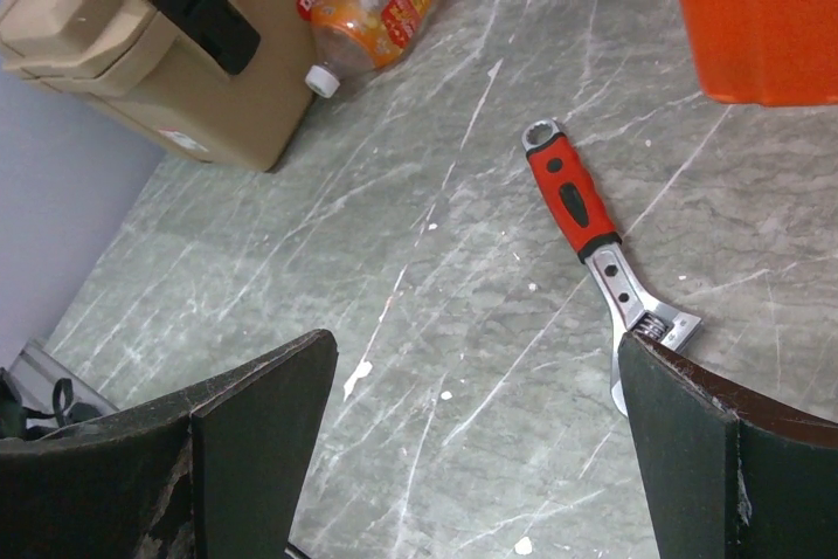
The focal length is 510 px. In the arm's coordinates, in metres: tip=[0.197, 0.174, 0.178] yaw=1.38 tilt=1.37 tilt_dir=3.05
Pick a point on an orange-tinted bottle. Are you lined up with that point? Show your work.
Orange-tinted bottle: pixel (365, 29)
Going straight down, the gripper lands at: (624, 437)
Error right in the image ≈ -0.193 m
Error up in the image ≈ 0.389 m
Image right, in the arm's axes = (cos(yaw), sin(yaw)) = (cos(1.38), sin(1.38)) = (0.190, 0.982)
Image up, in the arm's axes = (-sin(yaw), cos(yaw)) = (-0.982, 0.190)
Move = error right × image right + error up × image up = -0.193 × (0.190, 0.982) + 0.389 × (-0.982, 0.190) = (-0.419, -0.116) m
Goal = tip + move = (0.197, 0.174) + (-0.419, -0.116) = (-0.222, 0.058) m
Distance to move = √((-0.419)² + (-0.116)²) = 0.435 m
Lined up (within 0.02 m)? 0.435 ≥ 0.02, so no
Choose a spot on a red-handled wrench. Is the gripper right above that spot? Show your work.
Red-handled wrench: pixel (646, 316)
Going straight down, the gripper lands at: (624, 437)
Error right in the image ≈ 0.024 m
Error up in the image ≈ 0.065 m
Image right, in the arm's axes = (cos(yaw), sin(yaw)) = (cos(1.38), sin(1.38)) = (0.190, 0.982)
Image up, in the arm's axes = (-sin(yaw), cos(yaw)) = (-0.982, 0.190)
Move = error right × image right + error up × image up = 0.024 × (0.190, 0.982) + 0.065 × (-0.982, 0.190) = (-0.059, 0.036) m
Goal = tip + move = (0.197, 0.174) + (-0.059, 0.036) = (0.138, 0.210) m
Distance to move = √((-0.059)² + 0.036²) = 0.069 m
Lined up (within 0.02 m)? 0.069 ≥ 0.02, so no
